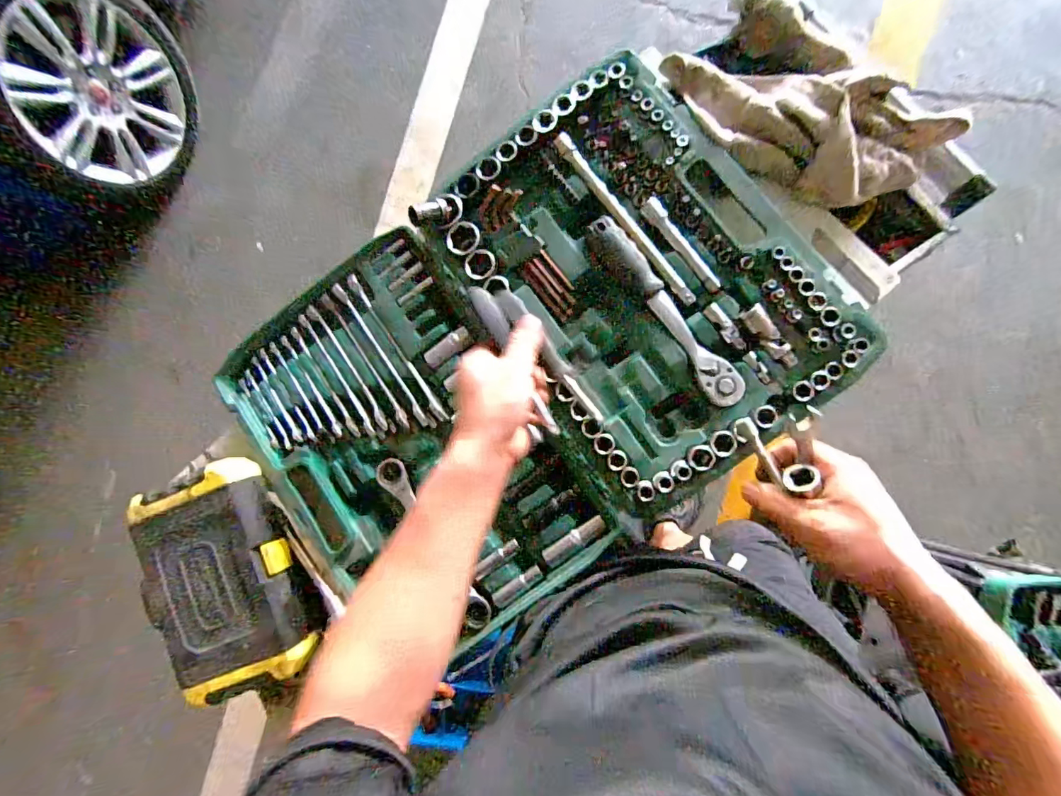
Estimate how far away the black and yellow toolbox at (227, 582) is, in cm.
52.4
